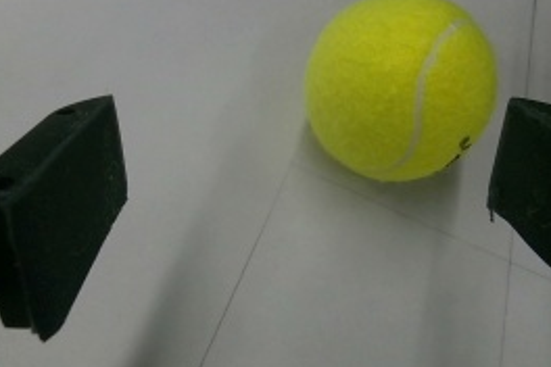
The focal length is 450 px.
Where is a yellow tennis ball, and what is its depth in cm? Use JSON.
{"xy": [401, 82], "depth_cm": 13.3}
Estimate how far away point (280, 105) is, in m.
0.194
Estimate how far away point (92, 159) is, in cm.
8.4
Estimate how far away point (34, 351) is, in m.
0.128
